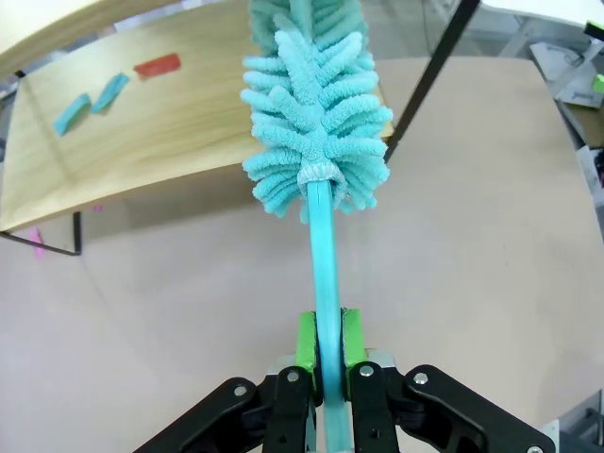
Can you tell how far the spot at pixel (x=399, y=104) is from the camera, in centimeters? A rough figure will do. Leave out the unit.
46
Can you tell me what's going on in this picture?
A gripper with green-tipped fingers is holding a fluffy turquoise duster by its handle, near a wooden surface with a few small red and blue pieces on it.
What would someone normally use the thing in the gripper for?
It is normally used for dusting surfaces.
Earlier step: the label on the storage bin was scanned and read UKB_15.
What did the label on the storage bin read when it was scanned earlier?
The storage bin's label read UKB_15.
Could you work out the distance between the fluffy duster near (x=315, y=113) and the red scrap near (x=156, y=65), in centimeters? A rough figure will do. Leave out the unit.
24
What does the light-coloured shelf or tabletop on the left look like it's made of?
It looks like it's made of wood.
